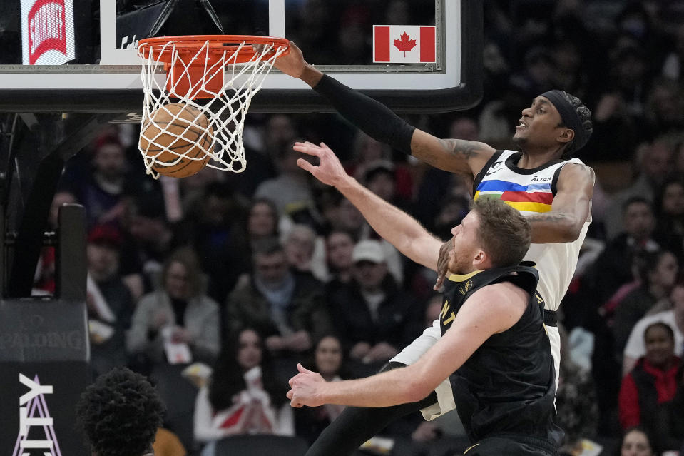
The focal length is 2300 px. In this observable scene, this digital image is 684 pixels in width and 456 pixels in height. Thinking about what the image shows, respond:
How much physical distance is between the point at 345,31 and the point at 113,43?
555 cm

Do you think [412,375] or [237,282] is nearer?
[412,375]

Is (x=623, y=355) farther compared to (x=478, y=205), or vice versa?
(x=623, y=355)

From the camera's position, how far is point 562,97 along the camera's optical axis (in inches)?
353

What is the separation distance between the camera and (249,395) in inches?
571

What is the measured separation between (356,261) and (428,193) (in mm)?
1456

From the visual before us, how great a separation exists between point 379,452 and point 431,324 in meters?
1.15

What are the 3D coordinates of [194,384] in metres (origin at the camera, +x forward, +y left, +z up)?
(14.64, 0.94, -0.99)

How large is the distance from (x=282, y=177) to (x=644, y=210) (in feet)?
8.63

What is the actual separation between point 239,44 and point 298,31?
6349 millimetres

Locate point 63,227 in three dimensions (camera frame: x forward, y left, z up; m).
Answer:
(10.37, 1.25, 0.00)

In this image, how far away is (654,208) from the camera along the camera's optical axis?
668 inches

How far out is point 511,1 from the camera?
19.8 m

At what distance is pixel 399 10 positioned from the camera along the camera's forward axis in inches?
450

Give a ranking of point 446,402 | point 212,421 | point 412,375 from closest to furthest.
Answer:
1. point 412,375
2. point 446,402
3. point 212,421

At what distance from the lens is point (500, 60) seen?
18906mm

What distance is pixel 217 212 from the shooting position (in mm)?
16281

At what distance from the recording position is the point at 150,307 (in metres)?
15.3

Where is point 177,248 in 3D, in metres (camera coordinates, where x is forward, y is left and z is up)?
(15.98, 1.14, -0.14)

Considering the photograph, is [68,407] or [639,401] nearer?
[68,407]

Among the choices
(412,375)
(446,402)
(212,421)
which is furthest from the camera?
(212,421)

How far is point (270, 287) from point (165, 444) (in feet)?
6.72

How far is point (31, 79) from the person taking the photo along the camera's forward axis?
9625 millimetres
